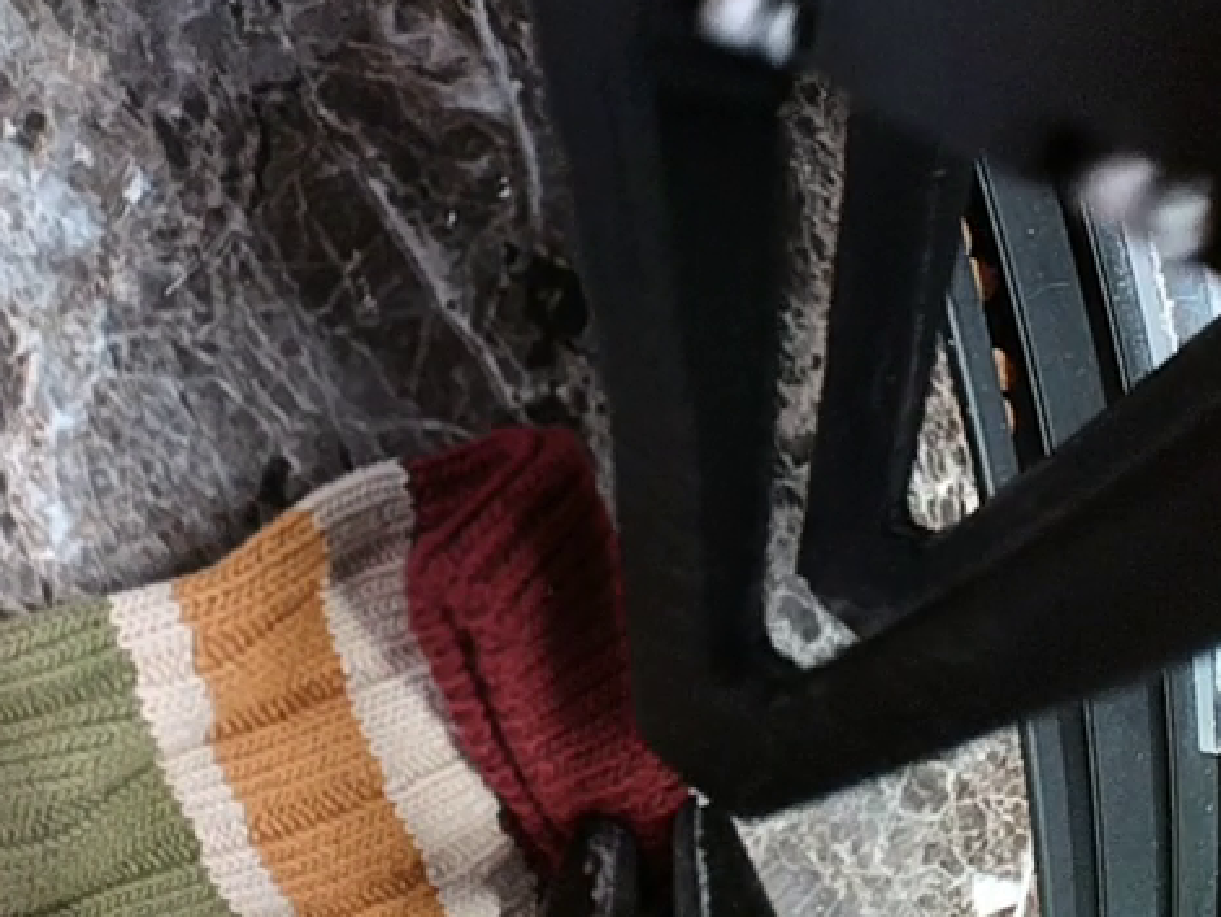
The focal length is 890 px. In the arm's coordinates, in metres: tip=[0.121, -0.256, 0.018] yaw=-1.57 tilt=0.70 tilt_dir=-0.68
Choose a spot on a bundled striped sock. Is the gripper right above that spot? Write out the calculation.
Bundled striped sock: at (255, 770)
Where the gripper would land: (657, 842)
Offset right in the image ~ -0.043 m
Offset up in the image ~ 0.014 m
Image right, in the arm's axes = (cos(yaw), sin(yaw)) = (cos(-1.57), sin(-1.57)) = (0.001, -1.000)
Image up, in the arm's axes = (-sin(yaw), cos(yaw)) = (1.000, 0.001)
Move = offset right * image right + offset up * image up = -0.043 * (0.001, -1.000) + 0.014 * (1.000, 0.001) = (0.014, 0.043) m
Target = tip + move = (0.121, -0.256) + (0.014, 0.043) = (0.135, -0.213) m
Distance to move = sqrt(0.014**2 + 0.043**2) = 0.045 m
Lined up (within 0.02 m)? 0.045 >= 0.02, so no
